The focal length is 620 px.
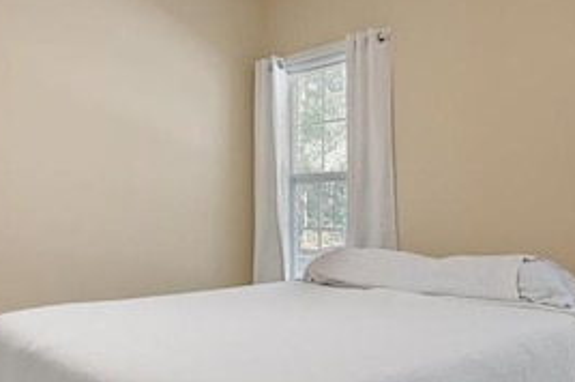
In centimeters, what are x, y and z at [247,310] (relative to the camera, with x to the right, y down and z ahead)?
(-16, 46, 239)

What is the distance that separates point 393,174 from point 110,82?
1677mm

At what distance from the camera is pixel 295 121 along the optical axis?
415 cm

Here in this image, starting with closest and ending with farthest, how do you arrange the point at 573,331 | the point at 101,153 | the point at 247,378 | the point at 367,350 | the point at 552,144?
the point at 247,378, the point at 367,350, the point at 573,331, the point at 552,144, the point at 101,153

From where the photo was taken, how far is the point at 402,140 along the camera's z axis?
344cm

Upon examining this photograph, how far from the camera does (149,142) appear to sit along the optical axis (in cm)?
370

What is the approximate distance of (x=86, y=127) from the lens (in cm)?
343

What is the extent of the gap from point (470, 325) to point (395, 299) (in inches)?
23.7

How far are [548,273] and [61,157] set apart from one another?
8.04 feet

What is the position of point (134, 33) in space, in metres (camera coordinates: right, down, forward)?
(-0.90, -0.92, 3.66)

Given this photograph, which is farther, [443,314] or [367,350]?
[443,314]

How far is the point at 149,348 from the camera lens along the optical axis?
5.69 ft

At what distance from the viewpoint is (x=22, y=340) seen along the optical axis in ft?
6.28

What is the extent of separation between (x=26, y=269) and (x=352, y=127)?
6.37 feet

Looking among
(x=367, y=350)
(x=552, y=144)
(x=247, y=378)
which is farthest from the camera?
(x=552, y=144)

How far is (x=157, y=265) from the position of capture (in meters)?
3.72

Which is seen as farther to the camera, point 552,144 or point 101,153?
point 101,153

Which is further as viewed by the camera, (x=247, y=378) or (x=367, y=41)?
(x=367, y=41)

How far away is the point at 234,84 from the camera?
418cm

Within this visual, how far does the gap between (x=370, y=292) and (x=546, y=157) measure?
1.00 metres

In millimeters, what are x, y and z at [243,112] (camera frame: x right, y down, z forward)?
(-302, -524, 4219)

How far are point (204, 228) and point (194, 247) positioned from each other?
15cm

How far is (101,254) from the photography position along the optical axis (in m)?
3.48
